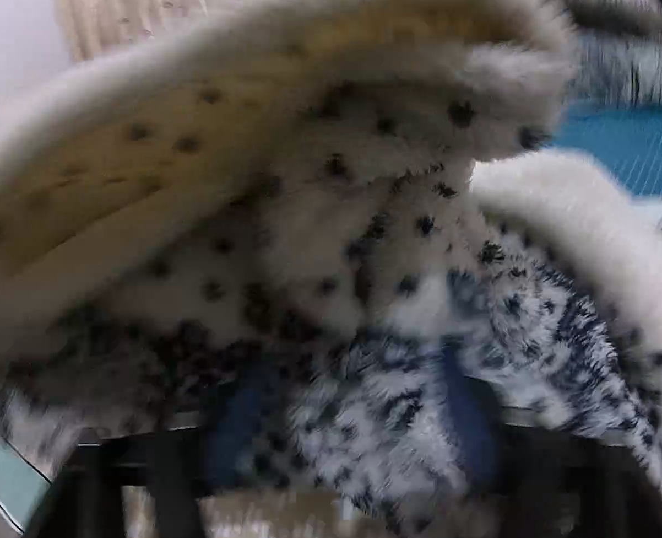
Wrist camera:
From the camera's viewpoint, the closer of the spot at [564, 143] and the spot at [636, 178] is the spot at [636, 178].
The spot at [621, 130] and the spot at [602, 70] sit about 11.6 centimeters from each other.
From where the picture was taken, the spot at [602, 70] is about 31.9 centimeters away.
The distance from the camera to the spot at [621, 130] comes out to 30.2 centimeters.
